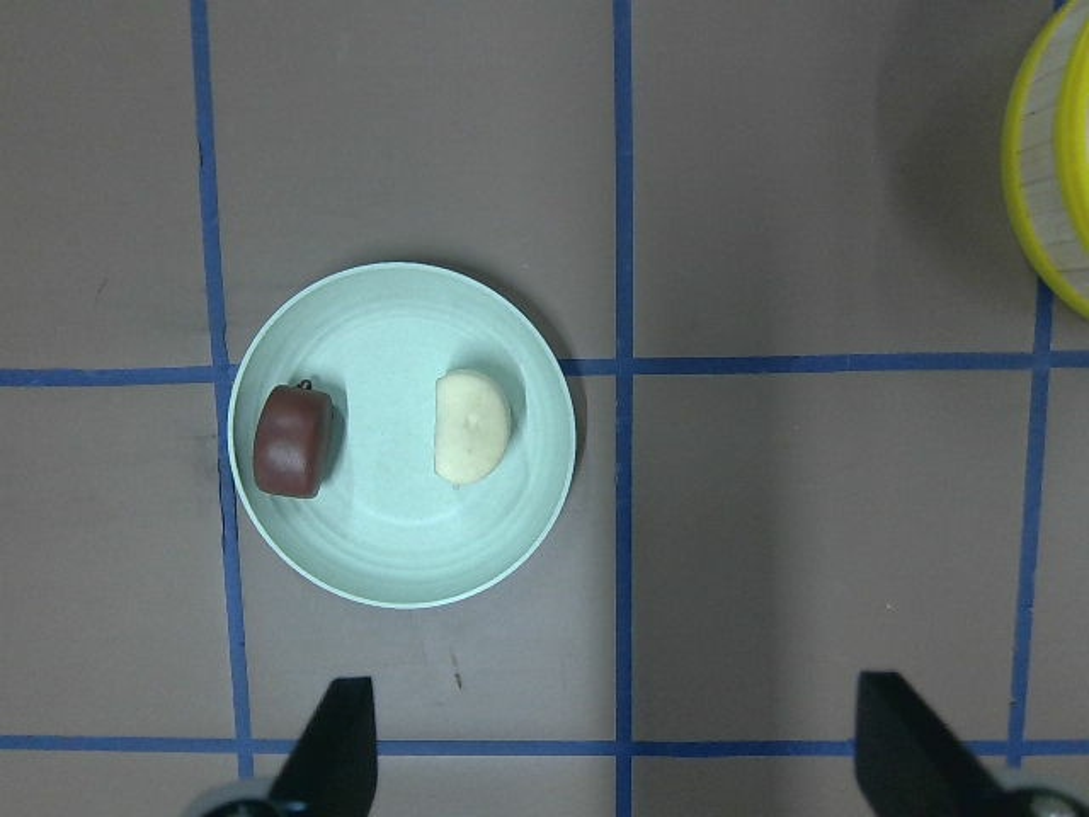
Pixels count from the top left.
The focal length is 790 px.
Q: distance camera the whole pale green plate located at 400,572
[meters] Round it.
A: 0.48
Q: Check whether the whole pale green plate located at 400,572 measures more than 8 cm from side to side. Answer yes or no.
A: Yes
